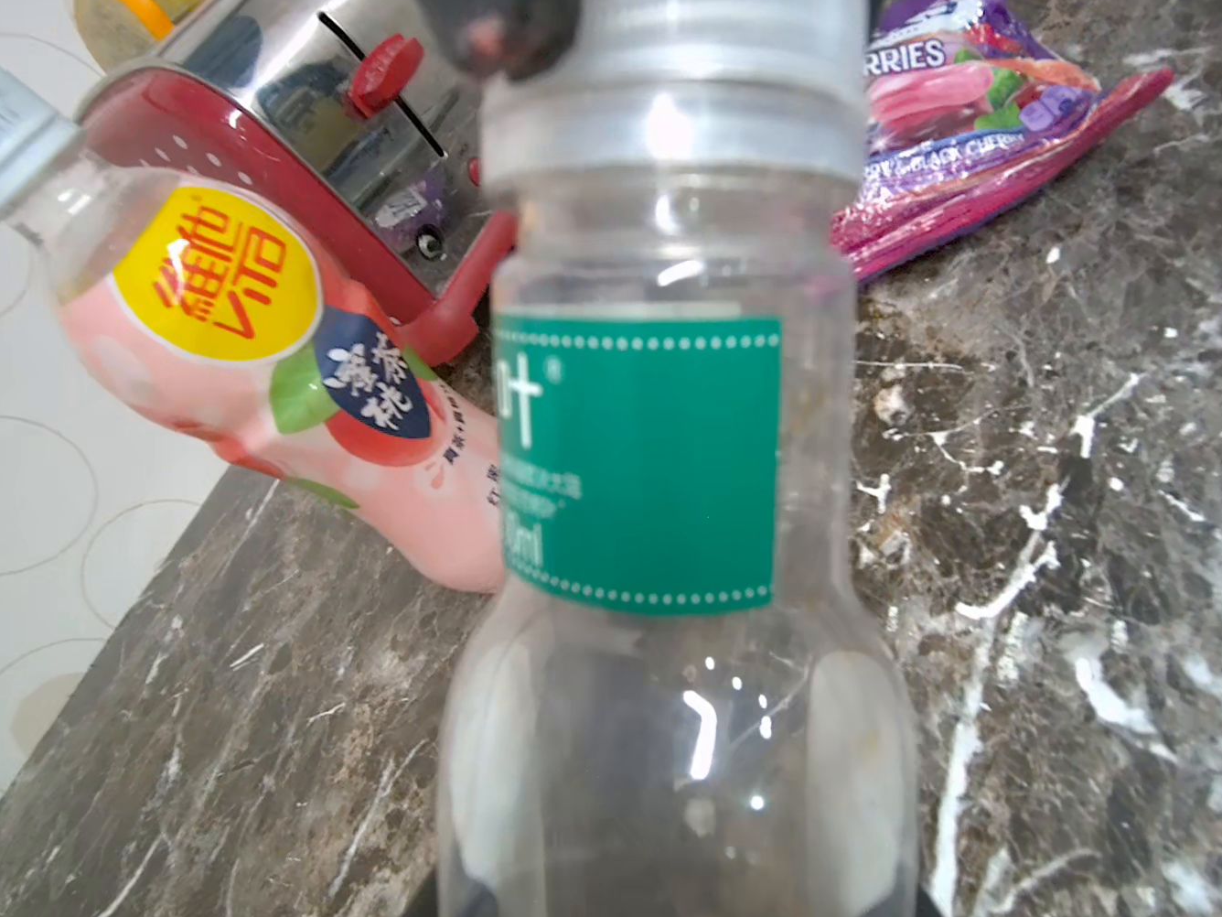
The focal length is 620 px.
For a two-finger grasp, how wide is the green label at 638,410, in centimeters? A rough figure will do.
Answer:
approximately 3 centimeters
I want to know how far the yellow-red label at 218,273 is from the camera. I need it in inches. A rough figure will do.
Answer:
approximately 6 inches
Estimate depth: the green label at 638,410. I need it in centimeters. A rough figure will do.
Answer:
approximately 6 centimeters
